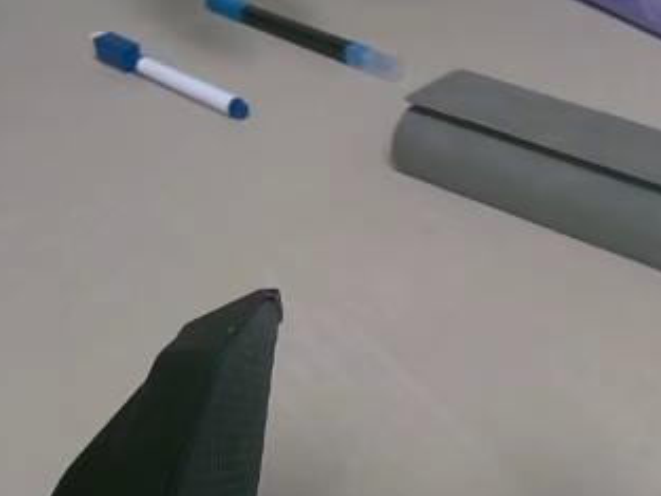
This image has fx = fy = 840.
- How far away from the viewer does the spot at <659, 332> sit? I need it in m.
= 0.277
- Could you tell me how far apart the spot at <659, 332> and the spot at <345, 245> really are? I need it in m.
= 0.122
- How long would a straight line from the spot at <324, 399> to the spot at <9, 288> be? I need it in m.
= 0.126
- please estimate depth for the spot at <539, 353>
I need it in m.
= 0.272
